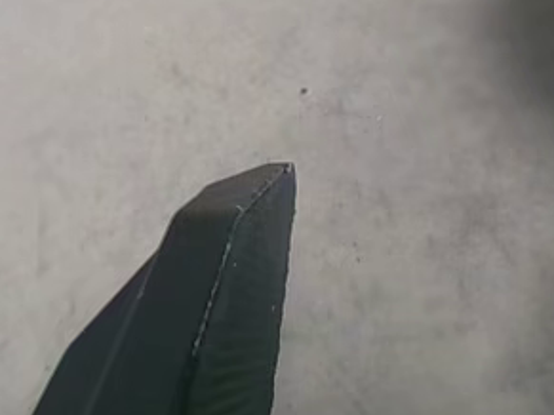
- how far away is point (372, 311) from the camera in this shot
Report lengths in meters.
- About 0.119 meters.
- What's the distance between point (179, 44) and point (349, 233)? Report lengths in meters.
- Around 0.072 meters, point to point.
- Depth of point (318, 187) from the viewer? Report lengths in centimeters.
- It's roughly 13.8 centimeters from the lens.
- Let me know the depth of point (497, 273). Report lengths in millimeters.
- I'd estimate 117 millimeters.
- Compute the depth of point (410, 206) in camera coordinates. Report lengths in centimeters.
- About 13.0 centimeters from the camera.
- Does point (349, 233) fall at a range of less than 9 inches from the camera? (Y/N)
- Y
